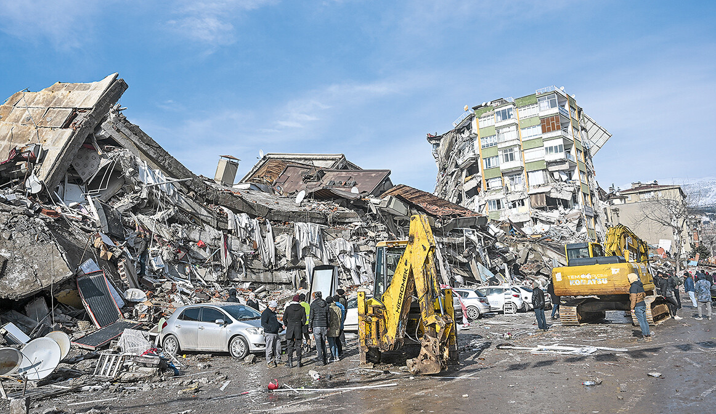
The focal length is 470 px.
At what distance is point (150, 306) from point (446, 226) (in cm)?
1958

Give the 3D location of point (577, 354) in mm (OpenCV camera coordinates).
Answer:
(4377, 2940, 9312)

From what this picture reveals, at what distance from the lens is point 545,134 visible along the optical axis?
53689 mm

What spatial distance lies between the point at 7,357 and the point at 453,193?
5850 cm

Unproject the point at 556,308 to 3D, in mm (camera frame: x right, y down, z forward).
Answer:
(7285, 3749, 17182)

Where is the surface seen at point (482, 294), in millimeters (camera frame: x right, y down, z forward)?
(5268, 3724, 19829)

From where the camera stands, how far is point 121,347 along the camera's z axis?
1144 centimetres

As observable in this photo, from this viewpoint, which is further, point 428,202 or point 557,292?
point 428,202

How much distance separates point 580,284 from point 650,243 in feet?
207

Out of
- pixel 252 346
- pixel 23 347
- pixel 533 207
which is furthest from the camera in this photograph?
pixel 533 207

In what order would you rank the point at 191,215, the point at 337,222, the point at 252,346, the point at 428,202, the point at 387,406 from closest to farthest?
the point at 387,406, the point at 252,346, the point at 191,215, the point at 337,222, the point at 428,202

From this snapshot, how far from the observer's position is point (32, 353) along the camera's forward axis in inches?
335

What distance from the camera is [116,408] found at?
23.9ft

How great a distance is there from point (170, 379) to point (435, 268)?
583cm

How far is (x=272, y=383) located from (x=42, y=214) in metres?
11.5

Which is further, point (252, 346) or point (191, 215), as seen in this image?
point (191, 215)

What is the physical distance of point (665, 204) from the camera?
59.4 meters

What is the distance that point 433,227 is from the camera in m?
29.5

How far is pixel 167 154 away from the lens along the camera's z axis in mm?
21452

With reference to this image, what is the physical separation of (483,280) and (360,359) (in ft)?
72.8

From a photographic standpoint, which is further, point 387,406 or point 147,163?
point 147,163

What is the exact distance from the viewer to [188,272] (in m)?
18.4

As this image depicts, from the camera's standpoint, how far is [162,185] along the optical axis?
1952cm
